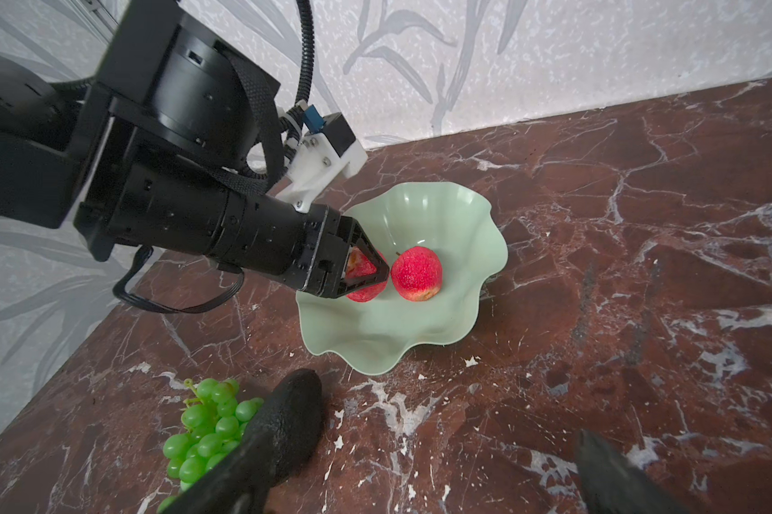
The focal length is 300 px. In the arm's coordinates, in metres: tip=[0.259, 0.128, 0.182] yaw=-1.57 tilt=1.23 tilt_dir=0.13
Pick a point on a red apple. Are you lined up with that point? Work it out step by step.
Red apple: at (418, 272)
Where the gripper would land if lowered straight down: (501, 511)
Error right in the image ≈ -0.042 m
Error up in the image ≈ 0.182 m
Image right, in the arm's axes = (cos(yaw), sin(yaw)) = (cos(-1.57), sin(-1.57)) = (0.001, -1.000)
Image up, in the arm's axes = (-sin(yaw), cos(yaw)) = (1.000, 0.001)
Move = error right × image right + error up × image up = -0.042 × (0.001, -1.000) + 0.182 × (1.000, 0.001) = (0.182, 0.042) m
Target = tip + move = (0.259, 0.128) + (0.182, 0.042) = (0.441, 0.170) m
Length of the move = √(0.182² + 0.042²) = 0.187 m
Lined up (within 0.02 m)? 0.187 ≥ 0.02, so no
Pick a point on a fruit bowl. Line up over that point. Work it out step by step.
Fruit bowl: at (436, 216)
Where the gripper would land if lowered straight down: (501, 511)
Error right in the image ≈ -0.021 m
Error up in the image ≈ 0.269 m
Image right, in the arm's axes = (cos(yaw), sin(yaw)) = (cos(-1.57), sin(-1.57)) = (0.001, -1.000)
Image up, in the arm's axes = (-sin(yaw), cos(yaw)) = (1.000, 0.001)
Move = error right × image right + error up × image up = -0.021 × (0.001, -1.000) + 0.269 × (1.000, 0.001) = (0.269, 0.021) m
Target = tip + move = (0.259, 0.128) + (0.269, 0.021) = (0.528, 0.149) m
Length of the move = √(0.269² + 0.021²) = 0.270 m
Lined up before moving (within 0.02 m)? 0.270 ≥ 0.02, so no
